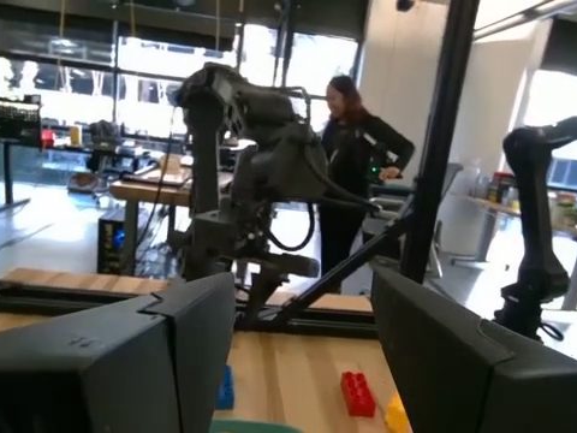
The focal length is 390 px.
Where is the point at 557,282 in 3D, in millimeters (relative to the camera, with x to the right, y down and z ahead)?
(459, 113, 686)

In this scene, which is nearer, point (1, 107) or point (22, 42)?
point (1, 107)

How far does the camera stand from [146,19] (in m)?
3.992

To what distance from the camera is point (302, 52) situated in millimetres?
4383

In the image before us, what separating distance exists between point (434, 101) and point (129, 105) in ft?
13.312

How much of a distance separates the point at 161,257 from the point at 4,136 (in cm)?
227.8

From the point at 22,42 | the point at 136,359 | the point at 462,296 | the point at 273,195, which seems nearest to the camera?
the point at 136,359

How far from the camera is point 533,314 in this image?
72.6cm

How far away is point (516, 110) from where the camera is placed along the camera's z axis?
3.883m

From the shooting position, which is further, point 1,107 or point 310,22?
point 310,22

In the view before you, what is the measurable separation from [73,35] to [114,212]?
2.442m

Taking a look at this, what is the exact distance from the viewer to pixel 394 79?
13.648 ft

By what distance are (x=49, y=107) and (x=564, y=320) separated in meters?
5.152

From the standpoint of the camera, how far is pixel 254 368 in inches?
22.17

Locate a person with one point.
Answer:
(354, 134)

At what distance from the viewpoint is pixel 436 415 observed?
0.073 meters

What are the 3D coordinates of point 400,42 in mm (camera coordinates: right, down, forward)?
(1162, -1806, 4116)

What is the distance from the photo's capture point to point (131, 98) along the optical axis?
4.054 metres
